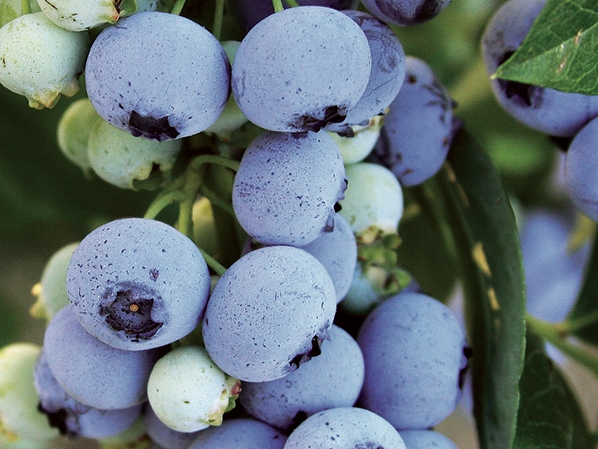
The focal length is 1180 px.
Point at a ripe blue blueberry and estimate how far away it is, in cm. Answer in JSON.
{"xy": [137, 284], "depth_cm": 12.2}
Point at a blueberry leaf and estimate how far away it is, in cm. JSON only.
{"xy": [487, 294], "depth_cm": 14.9}
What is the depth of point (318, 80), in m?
0.120
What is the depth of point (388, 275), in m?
0.145
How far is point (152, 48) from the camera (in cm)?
12.2
